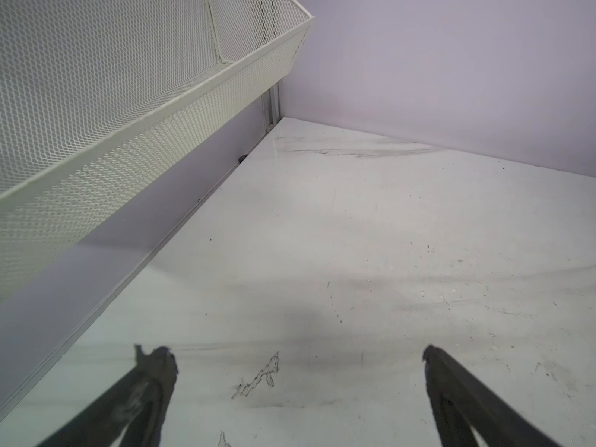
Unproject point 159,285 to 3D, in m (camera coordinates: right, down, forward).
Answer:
(-0.152, 0.063, 0.279)

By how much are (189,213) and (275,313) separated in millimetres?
188

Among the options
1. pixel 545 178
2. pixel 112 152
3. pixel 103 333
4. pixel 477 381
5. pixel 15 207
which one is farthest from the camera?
pixel 545 178

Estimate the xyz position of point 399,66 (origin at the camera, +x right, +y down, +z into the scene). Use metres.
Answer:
(0.167, -0.241, 0.406)

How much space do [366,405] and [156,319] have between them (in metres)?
0.207

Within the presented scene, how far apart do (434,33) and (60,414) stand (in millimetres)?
584

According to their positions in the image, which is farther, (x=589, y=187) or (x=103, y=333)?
(x=589, y=187)

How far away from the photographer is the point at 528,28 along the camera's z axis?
0.319 metres

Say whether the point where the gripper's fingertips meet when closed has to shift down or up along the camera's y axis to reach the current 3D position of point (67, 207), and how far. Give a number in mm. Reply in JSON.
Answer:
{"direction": "up", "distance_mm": 56}

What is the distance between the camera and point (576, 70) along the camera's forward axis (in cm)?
32.6

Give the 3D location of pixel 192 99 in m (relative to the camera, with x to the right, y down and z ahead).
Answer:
(-0.065, -0.071, 0.154)

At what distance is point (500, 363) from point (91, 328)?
1.248 feet

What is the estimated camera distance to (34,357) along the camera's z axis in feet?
0.768

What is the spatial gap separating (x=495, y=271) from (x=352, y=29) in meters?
0.388

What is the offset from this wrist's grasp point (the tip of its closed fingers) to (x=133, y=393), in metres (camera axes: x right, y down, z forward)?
(-0.049, -0.003, -0.022)

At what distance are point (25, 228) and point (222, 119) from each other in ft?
0.481

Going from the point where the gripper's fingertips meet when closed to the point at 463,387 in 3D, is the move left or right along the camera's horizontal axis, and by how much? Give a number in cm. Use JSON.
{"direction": "right", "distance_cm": 4.8}

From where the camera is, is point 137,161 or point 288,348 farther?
point 288,348

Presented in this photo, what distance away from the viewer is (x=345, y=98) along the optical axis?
47.5 centimetres

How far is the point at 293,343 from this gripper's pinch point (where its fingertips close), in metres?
0.148

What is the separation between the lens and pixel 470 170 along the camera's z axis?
0.383m

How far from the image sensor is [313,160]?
41.7cm

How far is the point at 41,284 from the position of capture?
0.773ft

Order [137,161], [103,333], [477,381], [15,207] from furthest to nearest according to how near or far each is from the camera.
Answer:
[103,333], [137,161], [15,207], [477,381]

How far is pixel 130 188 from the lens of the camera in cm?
15.8

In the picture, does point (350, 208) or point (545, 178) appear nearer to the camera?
point (350, 208)

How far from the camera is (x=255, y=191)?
14.67 inches
